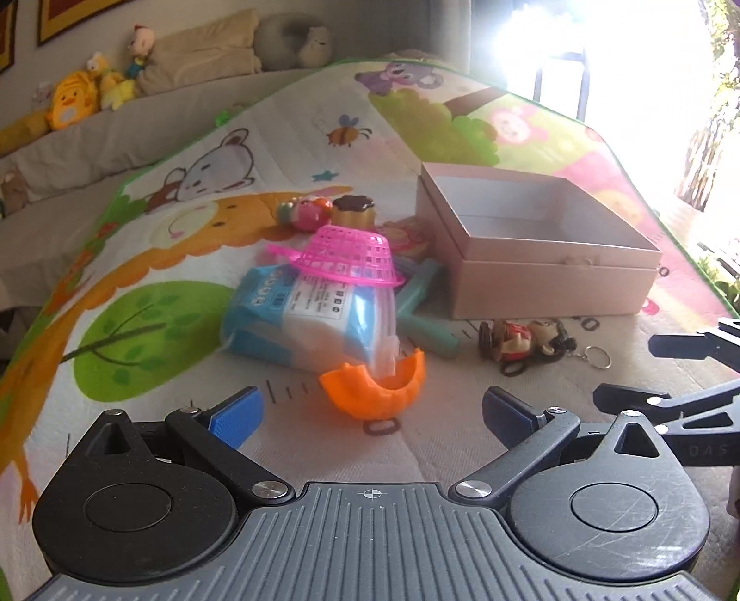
range point (164, 235) to point (504, 380) (centimetres):
40
range point (511, 441) to point (576, 280) (centimetres):
19
range point (193, 322) to point (583, 373) (centimetres):
30
